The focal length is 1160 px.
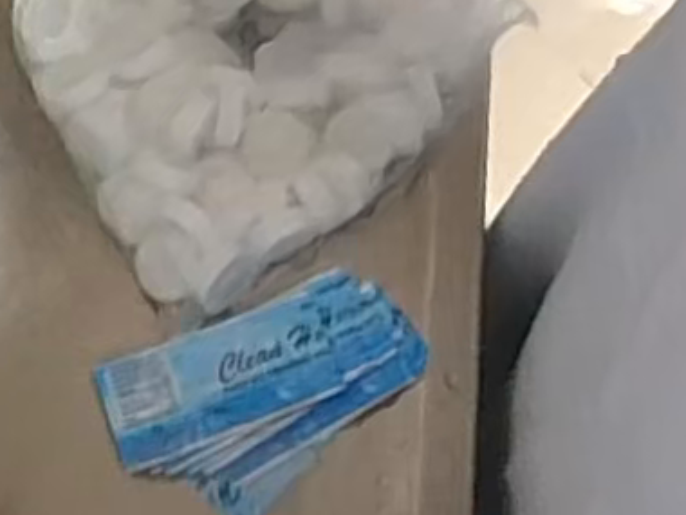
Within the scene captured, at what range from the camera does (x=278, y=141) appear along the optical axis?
529 mm

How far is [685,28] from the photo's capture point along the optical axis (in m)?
0.365

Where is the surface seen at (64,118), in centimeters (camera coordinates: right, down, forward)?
(-12.5, -6.2, 51.6)

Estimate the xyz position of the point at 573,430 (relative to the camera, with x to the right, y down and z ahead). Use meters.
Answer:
(0.077, 0.058, 0.391)

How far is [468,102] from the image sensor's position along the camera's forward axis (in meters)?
0.554

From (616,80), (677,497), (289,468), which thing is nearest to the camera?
(677,497)

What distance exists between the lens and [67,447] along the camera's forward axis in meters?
0.634

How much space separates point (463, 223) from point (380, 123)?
63 mm

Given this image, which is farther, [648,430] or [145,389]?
[145,389]

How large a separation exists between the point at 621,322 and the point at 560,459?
0.210 ft

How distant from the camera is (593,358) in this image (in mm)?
383

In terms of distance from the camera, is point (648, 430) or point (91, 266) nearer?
point (648, 430)

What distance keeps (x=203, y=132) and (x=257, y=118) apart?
0.026m

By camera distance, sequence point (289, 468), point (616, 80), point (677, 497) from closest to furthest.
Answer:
point (677, 497) < point (616, 80) < point (289, 468)

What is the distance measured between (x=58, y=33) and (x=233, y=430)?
19.3 centimetres

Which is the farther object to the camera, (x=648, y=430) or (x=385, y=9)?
(x=385, y=9)

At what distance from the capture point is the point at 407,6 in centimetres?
54.2

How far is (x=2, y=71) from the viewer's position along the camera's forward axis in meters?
0.554

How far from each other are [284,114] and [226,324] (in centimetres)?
9.9

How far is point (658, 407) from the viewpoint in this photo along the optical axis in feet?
1.036

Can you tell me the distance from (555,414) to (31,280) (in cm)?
24.9

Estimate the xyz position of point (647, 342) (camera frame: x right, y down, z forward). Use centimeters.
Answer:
(8.8, 2.5, 33.6)

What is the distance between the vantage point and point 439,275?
21.10 inches
